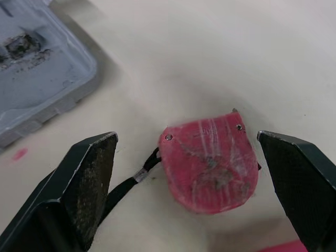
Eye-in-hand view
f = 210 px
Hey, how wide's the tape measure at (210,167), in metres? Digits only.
0.053

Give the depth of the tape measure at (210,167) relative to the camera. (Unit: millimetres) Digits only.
118

